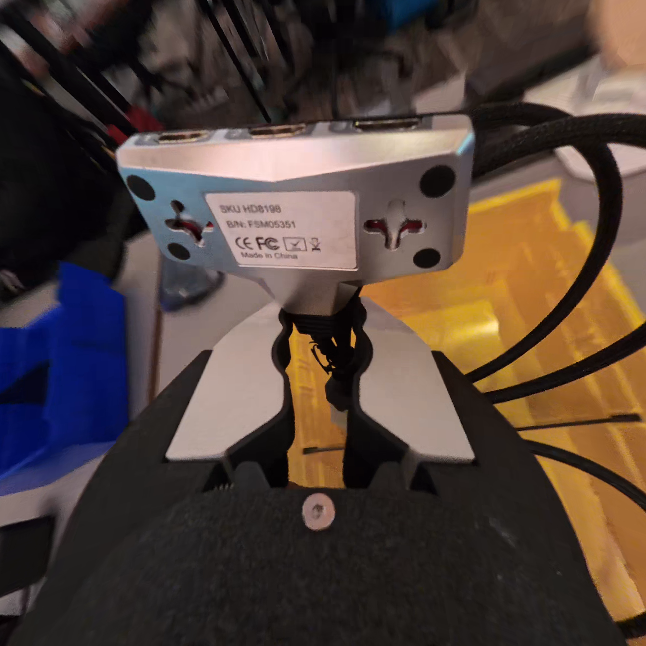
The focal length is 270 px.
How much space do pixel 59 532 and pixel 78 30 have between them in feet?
7.261

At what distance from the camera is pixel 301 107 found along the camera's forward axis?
5.184 feet

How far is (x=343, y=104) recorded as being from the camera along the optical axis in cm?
146.1

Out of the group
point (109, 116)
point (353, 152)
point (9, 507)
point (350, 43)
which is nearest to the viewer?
point (353, 152)

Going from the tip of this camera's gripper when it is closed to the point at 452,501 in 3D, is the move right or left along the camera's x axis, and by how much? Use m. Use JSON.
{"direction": "right", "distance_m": 0.027}

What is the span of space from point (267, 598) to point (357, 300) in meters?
0.097

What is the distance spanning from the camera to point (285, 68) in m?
1.788

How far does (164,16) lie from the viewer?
105.77 inches

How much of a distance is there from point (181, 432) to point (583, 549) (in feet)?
0.913

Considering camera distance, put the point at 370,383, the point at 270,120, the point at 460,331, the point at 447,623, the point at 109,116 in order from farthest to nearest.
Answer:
the point at 270,120
the point at 109,116
the point at 460,331
the point at 370,383
the point at 447,623

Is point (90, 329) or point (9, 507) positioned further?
point (9, 507)

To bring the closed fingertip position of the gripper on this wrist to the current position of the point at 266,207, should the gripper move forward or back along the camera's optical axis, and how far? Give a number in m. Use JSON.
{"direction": "back", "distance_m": 0.072}

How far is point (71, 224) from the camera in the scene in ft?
2.177

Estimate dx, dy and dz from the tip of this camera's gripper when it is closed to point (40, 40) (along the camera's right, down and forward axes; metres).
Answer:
(-0.419, -0.411, 0.260)

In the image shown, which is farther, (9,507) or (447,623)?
(9,507)

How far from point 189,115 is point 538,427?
2741mm

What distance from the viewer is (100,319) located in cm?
43.1

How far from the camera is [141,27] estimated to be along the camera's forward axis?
5.771ft

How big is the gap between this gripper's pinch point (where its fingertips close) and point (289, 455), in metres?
0.116

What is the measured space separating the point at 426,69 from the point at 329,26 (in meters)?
0.609

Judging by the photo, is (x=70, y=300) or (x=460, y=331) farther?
(x=70, y=300)

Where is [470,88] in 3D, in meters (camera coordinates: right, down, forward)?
(0.179, -0.284, 0.329)

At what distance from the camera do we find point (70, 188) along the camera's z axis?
66.2 centimetres

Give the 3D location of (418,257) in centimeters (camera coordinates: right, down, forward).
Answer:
(2.6, -1.8, 7.4)

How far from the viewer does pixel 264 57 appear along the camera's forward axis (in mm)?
1908

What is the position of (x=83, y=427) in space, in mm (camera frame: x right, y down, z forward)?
(-299, 131, 338)

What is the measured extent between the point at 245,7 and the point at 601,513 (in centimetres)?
288.8
